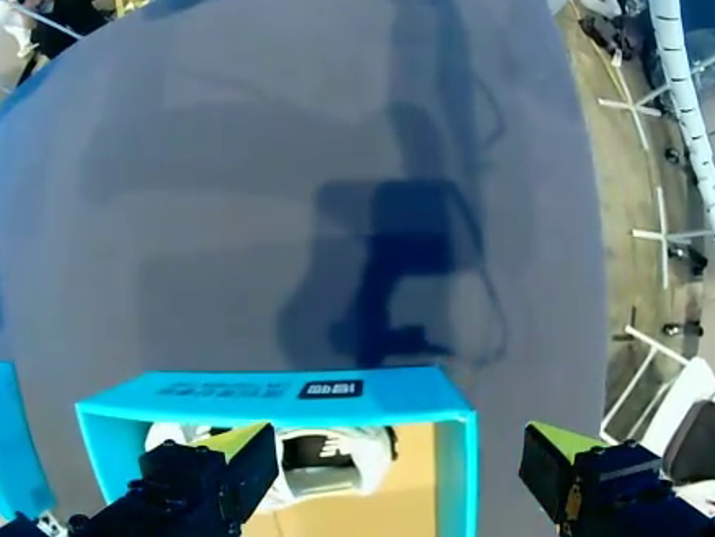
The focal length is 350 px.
For the surface at column 603, row 102 and the surface at column 573, row 181, how much farther from the camera is the first? Reply in plain English.
By about 761 millimeters.
Does the surface at column 199, row 376 or the surface at column 665, row 255 sit farther from the camera? Reply in plain English.
It's the surface at column 665, row 255.
Relative to the camera, is the surface at column 452, row 123 farther off than the surface at column 652, row 323? Reply YES or NO.
NO
